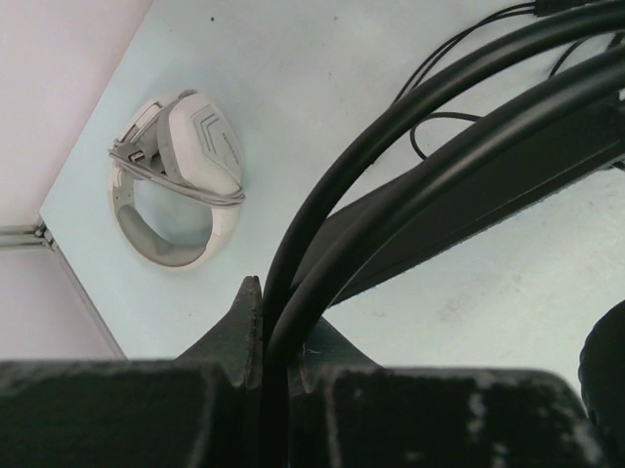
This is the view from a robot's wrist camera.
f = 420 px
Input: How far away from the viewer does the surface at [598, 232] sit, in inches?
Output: 13.7 in.
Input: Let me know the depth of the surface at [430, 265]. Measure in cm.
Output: 40.4 cm.
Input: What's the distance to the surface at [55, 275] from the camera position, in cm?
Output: 70.5 cm.
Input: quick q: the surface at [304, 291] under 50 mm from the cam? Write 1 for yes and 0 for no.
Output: 0
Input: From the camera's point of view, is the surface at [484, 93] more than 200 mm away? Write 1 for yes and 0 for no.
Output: 1
